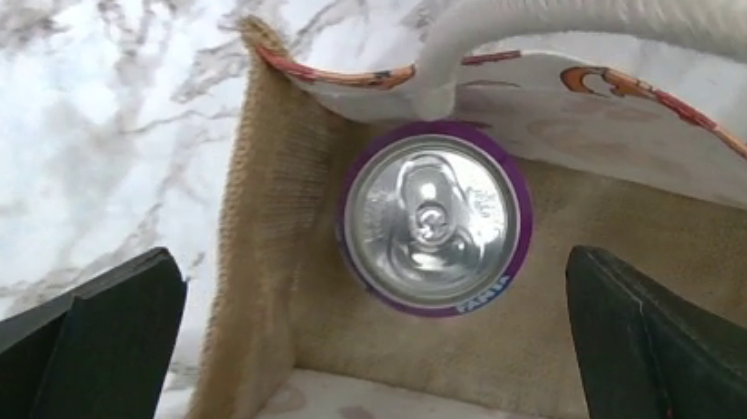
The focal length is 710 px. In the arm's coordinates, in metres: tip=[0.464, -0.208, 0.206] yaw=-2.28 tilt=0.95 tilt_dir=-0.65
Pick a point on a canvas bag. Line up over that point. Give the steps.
Canvas bag: pixel (274, 205)
Spot straight below the gripper: (402, 250)
Gap right in the picture ≈ -0.039 m
Gap up in the picture ≈ 0.014 m
Picture right, in the arm's axes = (cos(yaw), sin(yaw)) = (cos(-2.28), sin(-2.28)) = (-0.651, -0.759)
Picture up, in the arm's axes = (-sin(yaw), cos(yaw)) = (0.759, -0.651)
Move = gap right × picture right + gap up × picture up = -0.039 × (-0.651, -0.759) + 0.014 × (0.759, -0.651) = (0.036, 0.020) m
New position = tip + move = (0.464, -0.208) + (0.036, 0.020) = (0.500, -0.188) m
Length of the move = √(0.036² + 0.020²) = 0.041 m
Lined up before the move (within 0.02 m)? 0.041 ≥ 0.02, so no
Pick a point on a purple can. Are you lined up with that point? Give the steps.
Purple can: pixel (436, 222)
Spot straight below the gripper: (402, 250)
Gap right in the picture ≈ 0.011 m
Gap up in the picture ≈ 0.008 m
Picture right, in the arm's axes = (cos(yaw), sin(yaw)) = (cos(-2.28), sin(-2.28)) = (-0.651, -0.759)
Picture up, in the arm's axes = (-sin(yaw), cos(yaw)) = (0.759, -0.651)
Move = gap right × picture right + gap up × picture up = 0.011 × (-0.651, -0.759) + 0.008 × (0.759, -0.651) = (-0.001, -0.014) m
New position = tip + move = (0.464, -0.208) + (-0.001, -0.014) = (0.463, -0.222) m
Length of the move = √((-0.001)² + (-0.014)²) = 0.014 m
Lined up (within 0.02 m)? 0.014 < 0.02, so yes
